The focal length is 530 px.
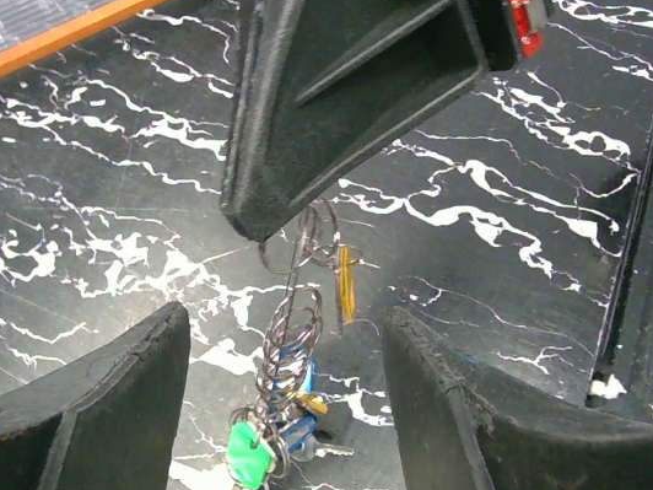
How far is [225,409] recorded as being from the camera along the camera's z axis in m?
0.276

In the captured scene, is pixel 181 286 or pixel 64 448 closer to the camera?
pixel 64 448

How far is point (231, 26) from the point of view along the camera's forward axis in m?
0.447

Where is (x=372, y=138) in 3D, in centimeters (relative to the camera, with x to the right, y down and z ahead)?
(1.2, -2.9, 14.6)

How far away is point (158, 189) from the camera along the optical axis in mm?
352

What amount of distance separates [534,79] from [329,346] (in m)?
0.274

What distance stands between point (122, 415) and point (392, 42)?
108 mm

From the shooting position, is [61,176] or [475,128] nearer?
[61,176]

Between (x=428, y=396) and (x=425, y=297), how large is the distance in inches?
8.58

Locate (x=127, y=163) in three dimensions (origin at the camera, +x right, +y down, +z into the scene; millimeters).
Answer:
(-140, -57, 364)

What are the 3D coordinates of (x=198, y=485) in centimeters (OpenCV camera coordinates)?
(-6.3, 11.9, 25.6)

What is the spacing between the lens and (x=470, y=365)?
0.328ft

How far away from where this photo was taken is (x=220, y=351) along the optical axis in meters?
0.294

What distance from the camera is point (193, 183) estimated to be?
0.356 meters

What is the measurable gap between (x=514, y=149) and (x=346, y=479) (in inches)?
9.86

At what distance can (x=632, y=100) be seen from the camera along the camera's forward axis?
0.413m

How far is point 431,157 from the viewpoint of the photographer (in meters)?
0.375

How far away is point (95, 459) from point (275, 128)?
85 mm

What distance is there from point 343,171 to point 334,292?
17.8 cm

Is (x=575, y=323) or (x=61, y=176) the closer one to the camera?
(x=575, y=323)

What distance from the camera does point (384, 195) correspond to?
0.356 m

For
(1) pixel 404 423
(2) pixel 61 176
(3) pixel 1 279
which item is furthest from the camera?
(2) pixel 61 176

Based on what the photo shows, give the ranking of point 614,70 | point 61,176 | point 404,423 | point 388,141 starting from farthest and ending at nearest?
point 614,70 → point 61,176 → point 388,141 → point 404,423
